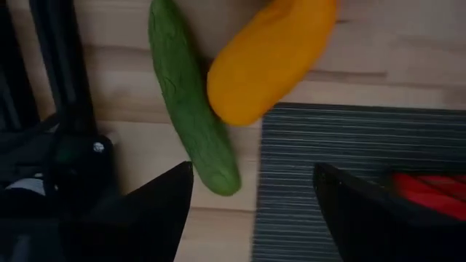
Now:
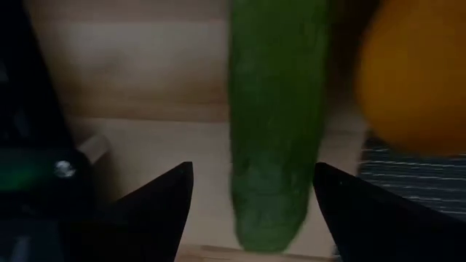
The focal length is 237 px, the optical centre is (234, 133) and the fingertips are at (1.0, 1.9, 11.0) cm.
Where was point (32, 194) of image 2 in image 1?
[77, 162]
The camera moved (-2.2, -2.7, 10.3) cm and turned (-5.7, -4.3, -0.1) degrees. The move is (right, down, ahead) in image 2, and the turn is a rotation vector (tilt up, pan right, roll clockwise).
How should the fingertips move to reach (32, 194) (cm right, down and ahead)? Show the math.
Same point in image 1: (77, 162)
Lens distortion: small
Without the rotation = (77, 162) rotated by (5.7, 4.3, 0.1) degrees = (102, 137)
Disparity in x = 102 - 32 = 70 px
Pixels from centre = 102 - 234 = -132 px
Depth = (focal length * move right - pixels from centre * move ahead) / disparity = (237 * (-2.2) - (-132) * 10.3) / 70 = (-521.4 - (-1359.6)) / 70 = 838.2 / 70 = 12.0 cm
Right of the camera ~ -10.4 cm
Down from the camera ~ 3.2 cm
Offset = (right, down, depth) - fingertips = (-10.4, 3.2, 12.0) - (1.0, 1.9, 11.0) = (-11.4, 1.3, 1.0) cm
Between the fingers? no
